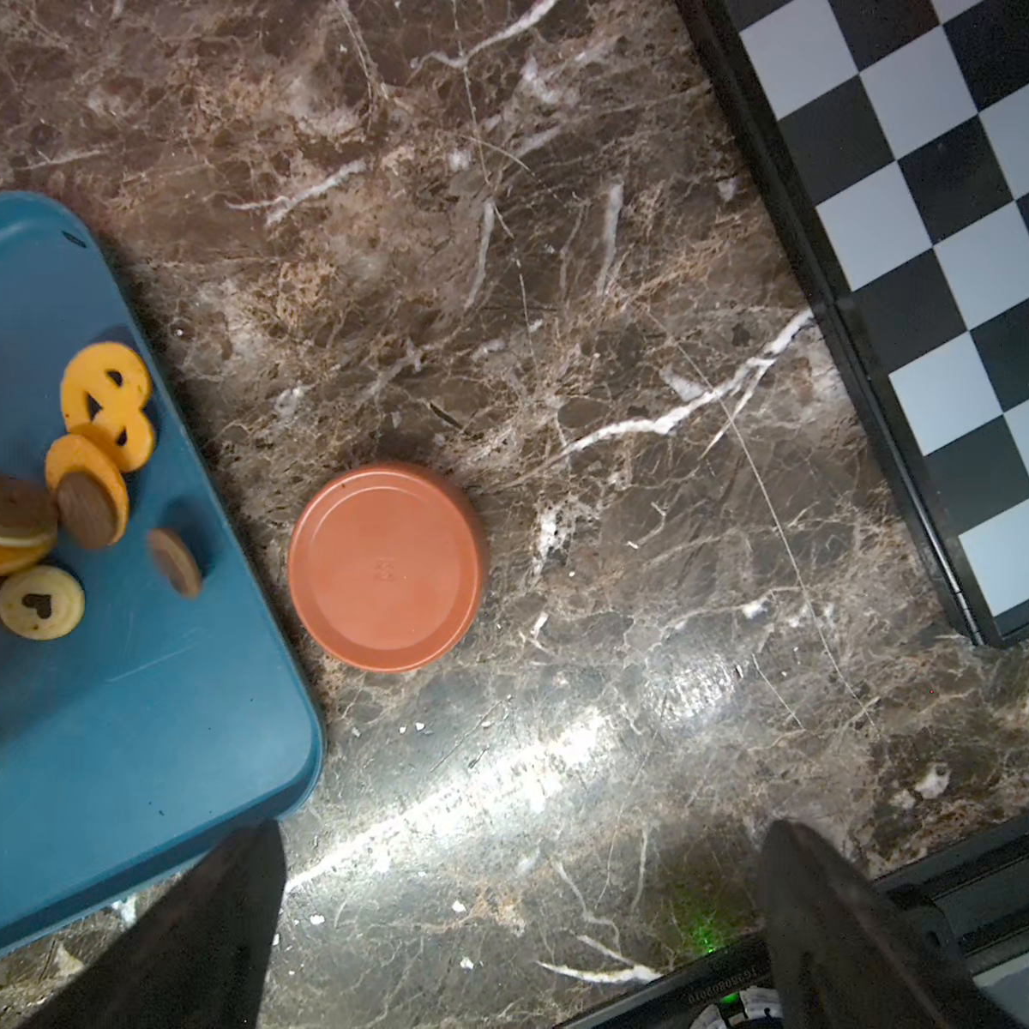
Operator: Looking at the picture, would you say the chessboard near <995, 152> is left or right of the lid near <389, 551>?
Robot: right
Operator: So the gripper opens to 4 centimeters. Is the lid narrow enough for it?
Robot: Nope.
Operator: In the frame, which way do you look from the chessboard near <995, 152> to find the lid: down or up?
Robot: down
